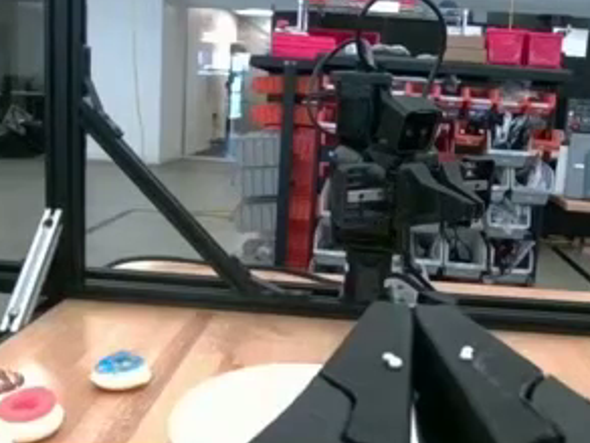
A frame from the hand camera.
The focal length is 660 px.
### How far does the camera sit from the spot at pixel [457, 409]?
75 millimetres

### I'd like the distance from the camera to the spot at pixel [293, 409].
69 millimetres

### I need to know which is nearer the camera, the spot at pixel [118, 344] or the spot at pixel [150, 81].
the spot at pixel [118, 344]

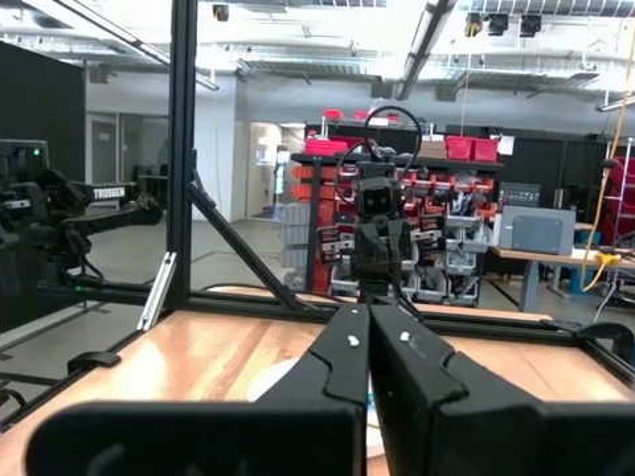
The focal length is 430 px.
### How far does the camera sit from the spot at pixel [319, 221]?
2586 millimetres

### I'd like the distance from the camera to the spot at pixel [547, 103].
4357 millimetres

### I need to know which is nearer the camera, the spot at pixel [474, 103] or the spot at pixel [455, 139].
the spot at pixel [455, 139]

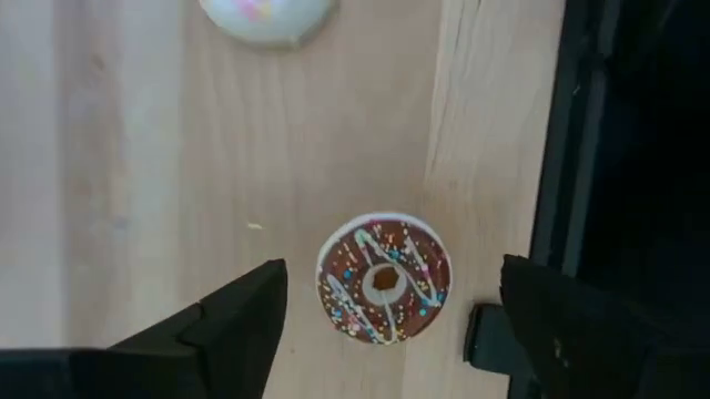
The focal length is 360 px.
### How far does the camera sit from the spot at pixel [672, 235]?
137 millimetres

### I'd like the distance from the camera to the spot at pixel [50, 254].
145 millimetres

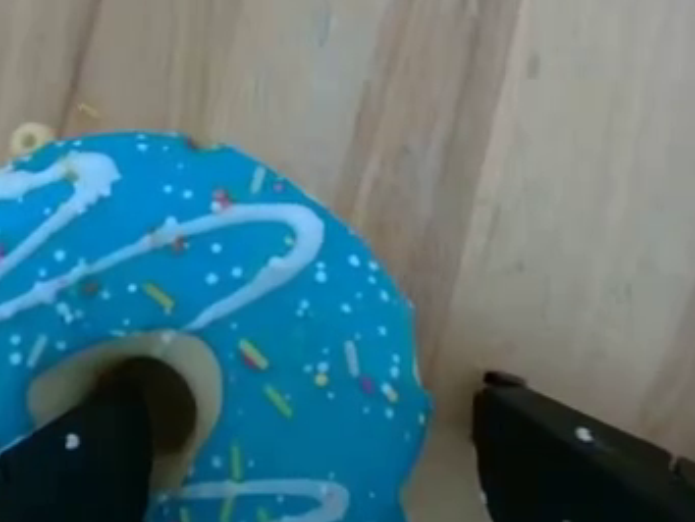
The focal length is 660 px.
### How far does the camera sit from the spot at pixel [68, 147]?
89 millimetres

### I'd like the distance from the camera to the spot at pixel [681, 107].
103 millimetres

